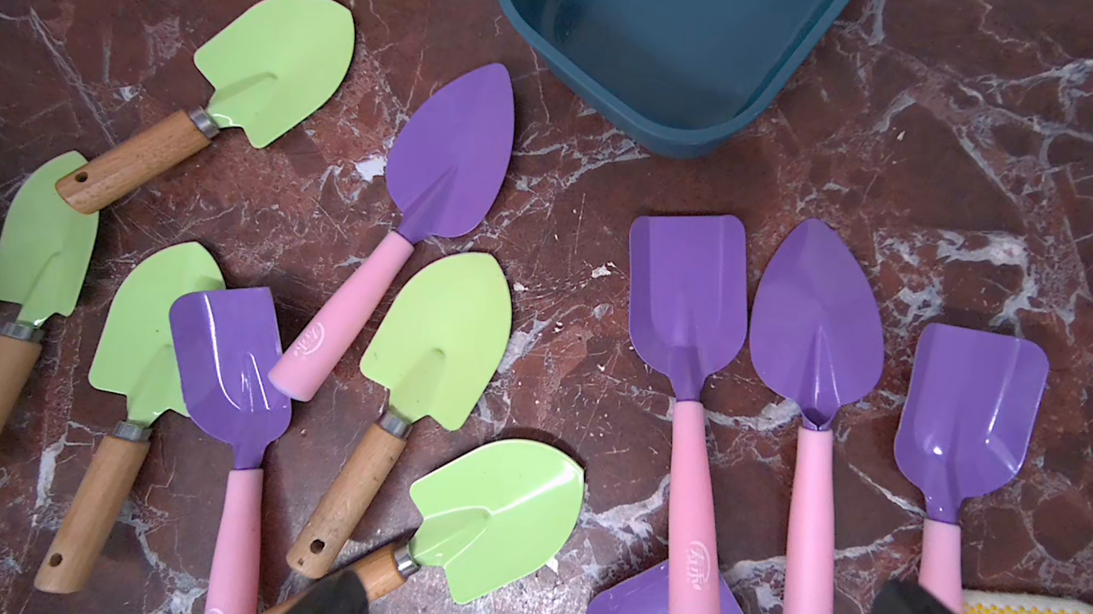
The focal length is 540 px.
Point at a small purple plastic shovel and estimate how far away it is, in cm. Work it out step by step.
Location: (979, 374)
Edges: (895, 453), (1008, 482)
Apparent size = √((1008 − 895)² + (482 − 453)²) = 117 px
Physical size ≈ 6.2 cm
Distance = focal length × physical size / apparent size = 540 × 6.2 / 117 = 28.6 cm
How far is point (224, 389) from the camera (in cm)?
32.3
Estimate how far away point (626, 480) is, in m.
0.319
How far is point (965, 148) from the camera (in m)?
0.322
